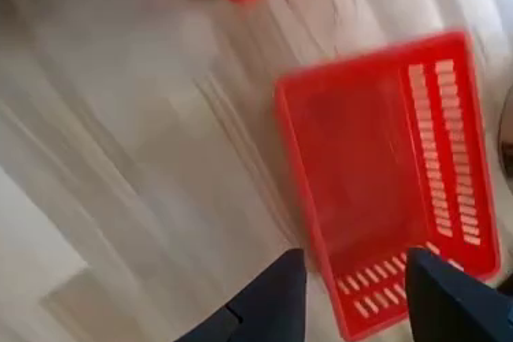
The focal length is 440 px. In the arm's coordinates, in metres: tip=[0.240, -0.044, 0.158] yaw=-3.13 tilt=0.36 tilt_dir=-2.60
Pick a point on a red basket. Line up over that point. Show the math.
Red basket: pixel (393, 168)
Spot straight below the gripper: (246, 175)
Offset right in the picture ≈ 0.100 m
Offset up in the picture ≈ 0.000 m
Picture right, in the arm's axes = (cos(yaw), sin(yaw)) = (cos(-3.13), sin(-3.13)) = (-1.000, -0.012)
Picture up, in the arm's axes = (-sin(yaw), cos(yaw)) = (0.012, -1.000)
Move = offset right × picture right + offset up × picture up = 0.100 × (-1.000, -0.012) + 0.000 × (0.012, -1.000) = (-0.100, -0.001) m
Goal = tip + move = (0.240, -0.044) + (-0.100, -0.001) = (0.140, -0.045) m
Distance to move = √((-0.100)² + (-0.001)²) = 0.100 m
Lined up before moving (within 0.02 m)? 0.100 ≥ 0.02, so no
